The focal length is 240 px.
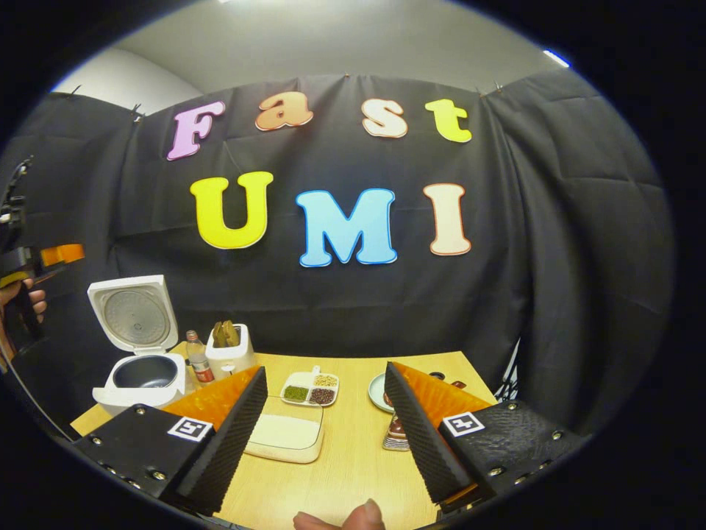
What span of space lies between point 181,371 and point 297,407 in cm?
31.8

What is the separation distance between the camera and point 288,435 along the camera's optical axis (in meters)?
0.386

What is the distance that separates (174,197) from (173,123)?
1.467 feet

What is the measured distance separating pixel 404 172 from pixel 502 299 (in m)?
0.677

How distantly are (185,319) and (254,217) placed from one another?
0.571m

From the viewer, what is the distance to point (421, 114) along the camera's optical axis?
0.763 metres

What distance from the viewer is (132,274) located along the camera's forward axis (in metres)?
0.698

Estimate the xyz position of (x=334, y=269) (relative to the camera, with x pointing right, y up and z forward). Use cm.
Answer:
(-6.5, -1.9, 81.7)

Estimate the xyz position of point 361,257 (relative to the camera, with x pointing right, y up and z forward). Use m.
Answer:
(0.030, 0.030, 0.818)

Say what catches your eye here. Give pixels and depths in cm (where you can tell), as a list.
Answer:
- wooden table [358, 457]
- rice cooker [139, 346]: 40.9 cm
- bottle [196, 357]: 48.7 cm
- white toaster [229, 352]: 51.6 cm

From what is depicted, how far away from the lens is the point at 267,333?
824 millimetres

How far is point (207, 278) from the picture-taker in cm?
77.4

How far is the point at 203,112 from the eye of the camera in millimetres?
654

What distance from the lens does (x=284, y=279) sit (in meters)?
0.807

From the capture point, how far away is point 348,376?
658 mm
